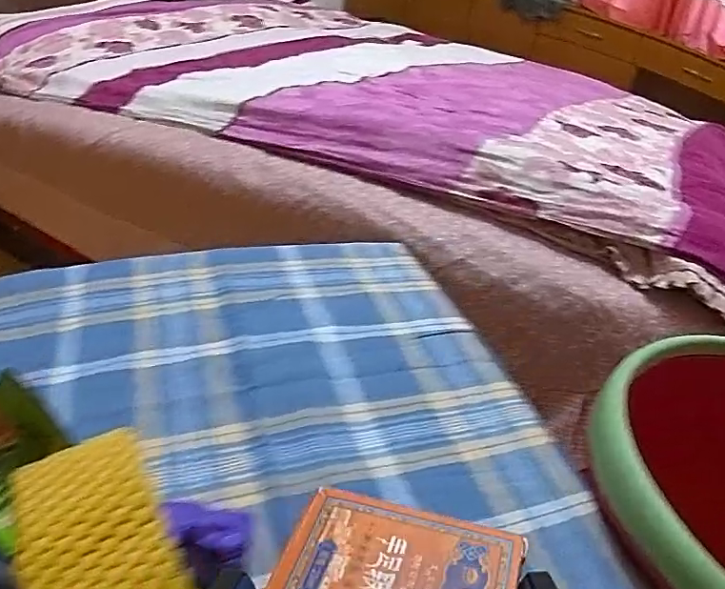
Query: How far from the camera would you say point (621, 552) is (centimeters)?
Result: I'd say 23.3 cm.
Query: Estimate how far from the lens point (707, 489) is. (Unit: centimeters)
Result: Point (707, 489) sits about 39.7 cm away.
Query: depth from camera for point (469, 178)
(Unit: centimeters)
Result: 78.8 cm, roughly.
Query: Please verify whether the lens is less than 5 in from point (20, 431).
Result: Nope
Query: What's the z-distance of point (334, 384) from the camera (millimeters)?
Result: It's 310 mm away.
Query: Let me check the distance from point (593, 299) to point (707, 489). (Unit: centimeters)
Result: roughly 31.0 cm
